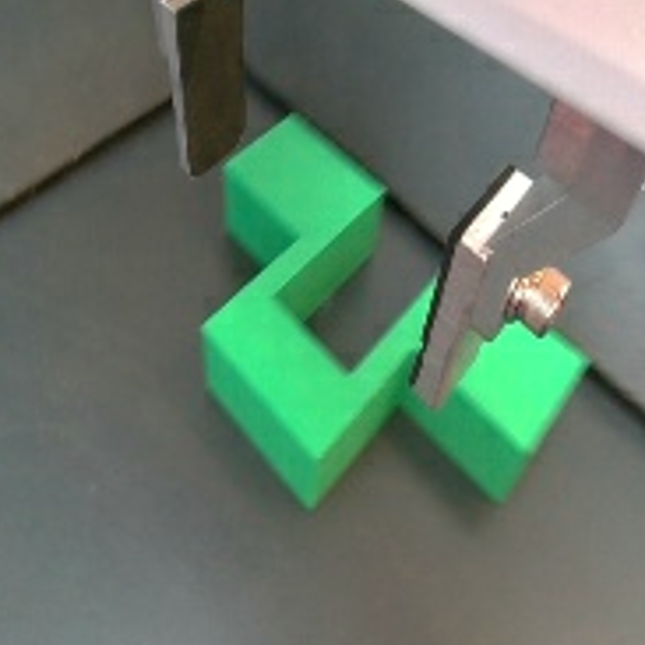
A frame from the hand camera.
Q1. depth of the spot at (548,290)
(Unit: mm) No need to be exact.
A1. 114 millimetres

Q2. More than 400 millimetres between the camera and the spot at (121,488)? (yes/no)
A2. no

Q3. please estimate depth for the spot at (125,65)
(Unit: mm) No need to be exact.
A3. 302 millimetres

Q4. Please compute the straight-line distance between the spot at (548,290) and the spot at (234,544). (Unit: mm) No need to be exact.
A4. 134 millimetres

Q5. What distance is there between the spot at (375,255) and the spot at (170,438)? (Unit: mm) No need to be exact.
A5. 124 millimetres

Q6. Need the closer of the spot at (220,294) and the spot at (234,544) to the camera.
A6. the spot at (234,544)

Q7. Tell me the distance from the camera to the spot at (170,438). (Unit: mm) No need to be exact.
A7. 219 millimetres

